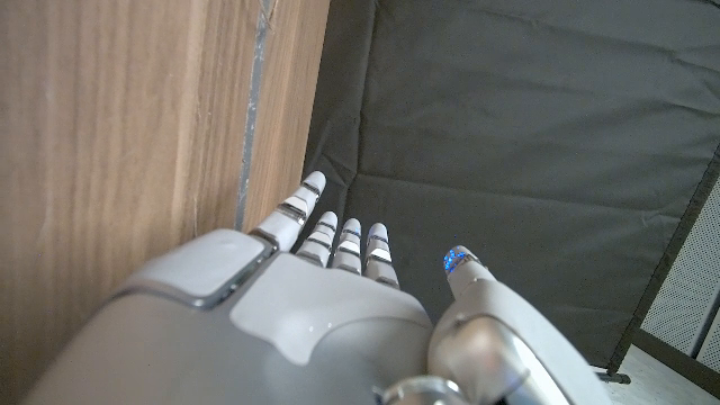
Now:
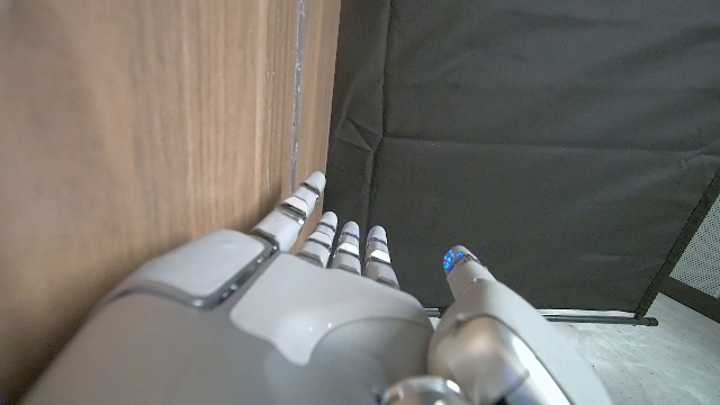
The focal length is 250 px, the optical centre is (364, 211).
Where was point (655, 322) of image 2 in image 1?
[627, 379]
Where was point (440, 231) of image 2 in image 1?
[411, 271]
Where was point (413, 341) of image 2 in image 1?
on the gripper
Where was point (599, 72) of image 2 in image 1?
[561, 131]
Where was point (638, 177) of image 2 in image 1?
[602, 231]
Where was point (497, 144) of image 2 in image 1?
[468, 190]
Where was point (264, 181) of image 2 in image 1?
[189, 220]
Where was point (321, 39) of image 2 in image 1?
[290, 81]
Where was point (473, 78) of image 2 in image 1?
[445, 126]
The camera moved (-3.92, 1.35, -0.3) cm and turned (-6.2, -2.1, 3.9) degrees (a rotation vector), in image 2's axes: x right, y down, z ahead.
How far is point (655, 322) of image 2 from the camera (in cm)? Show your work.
Match in image 1: (627, 379)
Lens distortion: small, but non-square pixels can throw off triangulation
Depth ≈ 66.4 cm
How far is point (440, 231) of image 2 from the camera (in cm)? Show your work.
Match in image 1: (411, 271)
Lens distortion: small
Without the rotation = (411, 271) rotated by (6.2, 2.1, -3.9) degrees = (423, 240)
Shift in x = 423 − 440 = -17 px
Pixels from centre = 423 − 364 = 59 px
Depth = (focal length × move right − pixels from centre × move ahead) / shift = (250 × (-3.92) − 59 × (-0.3)) / (-17) = (-980 − (-17.7)) / (-17) = -962.3 / (-17) = 56.6 cm
